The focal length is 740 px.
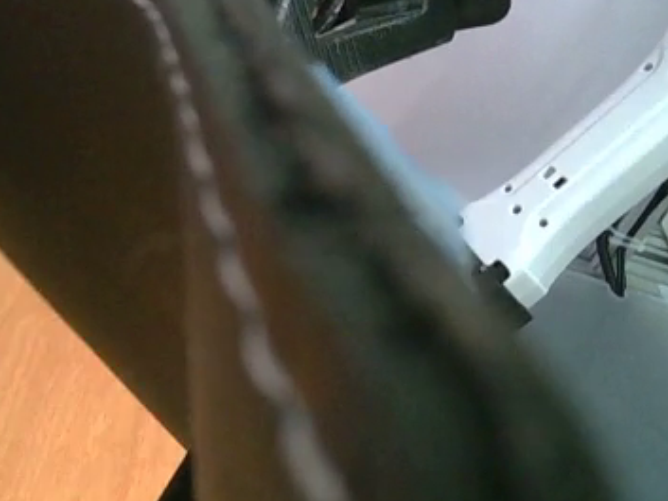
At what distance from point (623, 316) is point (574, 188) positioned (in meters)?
0.37

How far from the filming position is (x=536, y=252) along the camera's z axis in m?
0.45

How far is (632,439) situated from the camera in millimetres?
631

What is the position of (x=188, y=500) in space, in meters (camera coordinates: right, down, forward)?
(-0.014, 0.025, 0.073)

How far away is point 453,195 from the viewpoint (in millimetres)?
824

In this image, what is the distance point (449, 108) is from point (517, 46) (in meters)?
0.09

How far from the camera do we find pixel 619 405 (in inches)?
26.00

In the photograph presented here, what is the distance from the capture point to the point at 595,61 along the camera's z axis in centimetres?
73.1

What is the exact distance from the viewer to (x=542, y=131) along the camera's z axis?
777mm

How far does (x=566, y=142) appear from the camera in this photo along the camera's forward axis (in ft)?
1.52

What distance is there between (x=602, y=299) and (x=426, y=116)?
0.26 metres

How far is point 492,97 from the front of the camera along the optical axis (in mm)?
753

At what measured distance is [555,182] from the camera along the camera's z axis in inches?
17.97

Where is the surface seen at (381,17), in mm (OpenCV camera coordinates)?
(10, -52, 165)

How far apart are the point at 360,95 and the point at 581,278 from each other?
0.30m

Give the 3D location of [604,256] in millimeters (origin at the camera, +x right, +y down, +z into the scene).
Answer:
(285, 5, 815)

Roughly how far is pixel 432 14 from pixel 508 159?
646 mm
